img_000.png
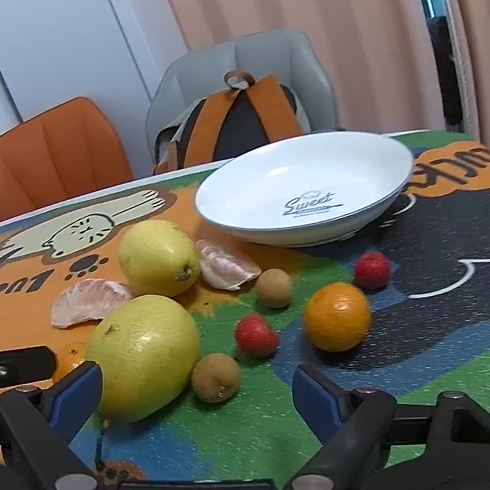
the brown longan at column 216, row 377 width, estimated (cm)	3
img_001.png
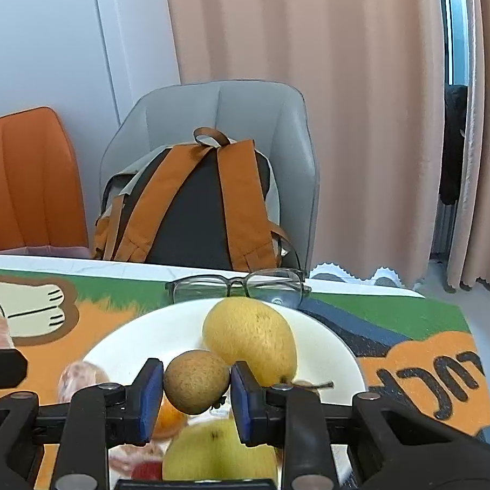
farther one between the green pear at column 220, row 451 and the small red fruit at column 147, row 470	small red fruit
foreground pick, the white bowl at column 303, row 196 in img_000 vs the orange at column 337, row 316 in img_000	orange
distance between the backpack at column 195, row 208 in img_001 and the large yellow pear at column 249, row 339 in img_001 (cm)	44
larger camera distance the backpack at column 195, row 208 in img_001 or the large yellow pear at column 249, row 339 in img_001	backpack
